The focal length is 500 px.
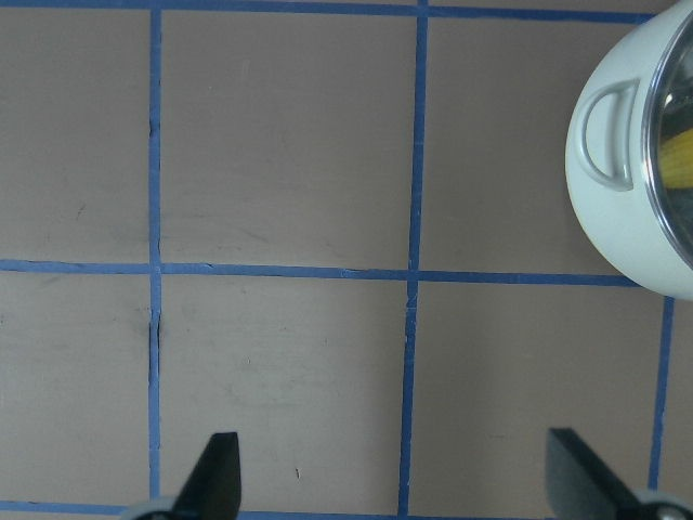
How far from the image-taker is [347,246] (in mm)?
462

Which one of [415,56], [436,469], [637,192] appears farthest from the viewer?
[436,469]

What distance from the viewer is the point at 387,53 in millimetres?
448

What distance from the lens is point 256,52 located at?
449mm

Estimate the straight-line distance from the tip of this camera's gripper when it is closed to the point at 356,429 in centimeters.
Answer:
33.2

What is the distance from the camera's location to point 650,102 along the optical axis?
32.5 cm

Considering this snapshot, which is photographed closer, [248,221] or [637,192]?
[637,192]

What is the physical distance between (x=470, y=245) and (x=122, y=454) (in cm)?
38.6

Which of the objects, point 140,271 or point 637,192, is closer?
point 637,192

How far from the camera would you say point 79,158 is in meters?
0.457

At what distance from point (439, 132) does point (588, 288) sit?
0.200 m

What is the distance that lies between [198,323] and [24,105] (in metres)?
0.253

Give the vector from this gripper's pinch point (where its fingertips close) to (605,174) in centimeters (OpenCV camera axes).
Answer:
(16.4, -11.7, 18.5)

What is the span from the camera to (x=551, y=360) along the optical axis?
0.469 meters

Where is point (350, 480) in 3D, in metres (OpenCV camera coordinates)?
(-0.001, 0.212, 0.480)

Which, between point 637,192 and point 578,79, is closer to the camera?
point 637,192

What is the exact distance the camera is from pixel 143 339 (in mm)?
470

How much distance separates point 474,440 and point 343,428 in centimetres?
12.5

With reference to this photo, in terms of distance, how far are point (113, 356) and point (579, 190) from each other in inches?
17.45

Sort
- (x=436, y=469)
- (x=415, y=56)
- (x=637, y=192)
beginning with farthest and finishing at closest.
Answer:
(x=436, y=469), (x=415, y=56), (x=637, y=192)

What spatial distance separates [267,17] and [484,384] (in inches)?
15.31

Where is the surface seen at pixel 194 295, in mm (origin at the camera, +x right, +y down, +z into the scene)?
(-146, 34, 467)

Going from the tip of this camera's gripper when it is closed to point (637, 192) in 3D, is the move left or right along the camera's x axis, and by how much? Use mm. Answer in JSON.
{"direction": "right", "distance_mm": 181}

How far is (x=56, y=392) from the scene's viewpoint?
47.5 centimetres

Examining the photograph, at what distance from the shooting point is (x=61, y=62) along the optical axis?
450 mm

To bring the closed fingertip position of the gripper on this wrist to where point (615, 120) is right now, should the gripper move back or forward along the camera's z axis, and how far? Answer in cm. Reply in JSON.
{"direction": "forward", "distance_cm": 19.0}

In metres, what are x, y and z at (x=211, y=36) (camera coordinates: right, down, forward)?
(-0.125, -0.199, 0.448)
